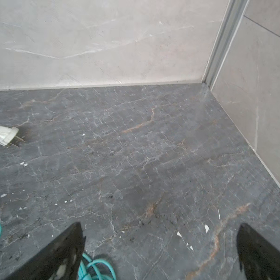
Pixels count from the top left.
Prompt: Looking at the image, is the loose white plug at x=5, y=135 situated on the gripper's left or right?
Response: left

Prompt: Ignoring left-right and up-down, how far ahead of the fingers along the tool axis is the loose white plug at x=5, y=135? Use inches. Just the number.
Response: 7.2

